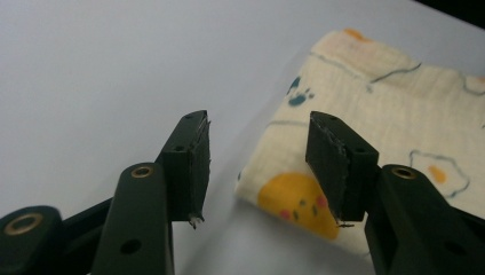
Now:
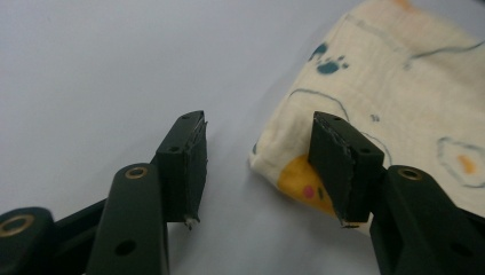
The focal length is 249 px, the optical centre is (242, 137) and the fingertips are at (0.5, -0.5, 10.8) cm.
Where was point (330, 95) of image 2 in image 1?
[299, 123]
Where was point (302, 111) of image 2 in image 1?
[277, 140]
